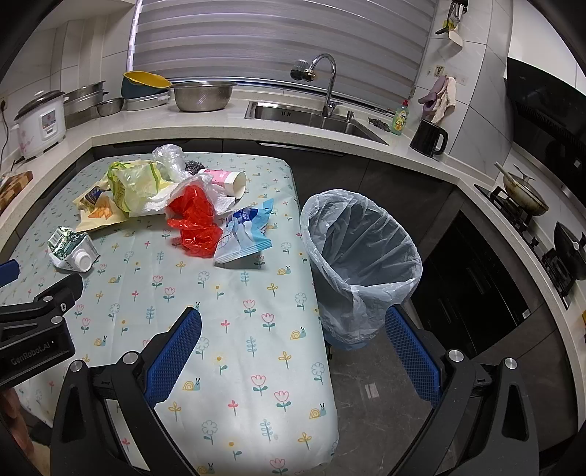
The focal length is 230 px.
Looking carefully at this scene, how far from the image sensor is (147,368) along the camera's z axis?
0.198ft

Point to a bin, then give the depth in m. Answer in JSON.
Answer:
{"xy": [361, 256], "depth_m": 0.571}

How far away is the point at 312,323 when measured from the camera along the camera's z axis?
27.2 cm

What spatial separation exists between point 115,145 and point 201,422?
806mm

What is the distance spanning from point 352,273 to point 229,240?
1.358 feet

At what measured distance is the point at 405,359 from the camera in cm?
8.2

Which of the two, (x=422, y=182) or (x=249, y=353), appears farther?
(x=422, y=182)

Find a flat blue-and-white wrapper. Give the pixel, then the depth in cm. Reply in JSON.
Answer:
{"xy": [245, 234], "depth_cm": 29.3}

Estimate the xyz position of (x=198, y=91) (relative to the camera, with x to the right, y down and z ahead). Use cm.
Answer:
(-34.8, -55.9, 62.6)

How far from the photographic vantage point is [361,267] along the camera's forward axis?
0.587 metres

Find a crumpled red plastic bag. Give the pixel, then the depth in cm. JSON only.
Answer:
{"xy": [195, 223], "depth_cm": 29.7}

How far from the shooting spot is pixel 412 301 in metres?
1.177

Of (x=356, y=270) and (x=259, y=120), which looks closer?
(x=356, y=270)

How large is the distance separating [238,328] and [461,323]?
1043mm

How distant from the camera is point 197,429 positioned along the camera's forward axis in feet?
0.505

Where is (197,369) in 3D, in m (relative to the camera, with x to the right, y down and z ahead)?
(-0.104, 0.132, 0.203)

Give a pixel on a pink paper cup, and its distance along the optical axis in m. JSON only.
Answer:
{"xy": [227, 181], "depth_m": 0.376}

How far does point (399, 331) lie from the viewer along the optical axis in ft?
0.302

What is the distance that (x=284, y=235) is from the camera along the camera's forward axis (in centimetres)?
37.8

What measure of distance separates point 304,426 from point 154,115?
39.21 inches
